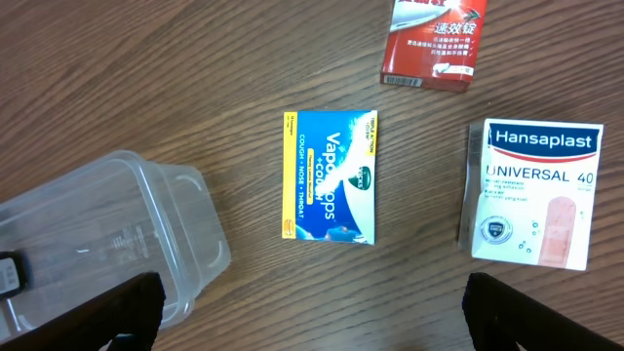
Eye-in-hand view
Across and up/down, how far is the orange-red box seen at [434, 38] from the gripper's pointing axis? Right by 9.8 centimeters / up by 6.6 centimeters
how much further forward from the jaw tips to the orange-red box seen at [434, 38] 19.9 centimeters
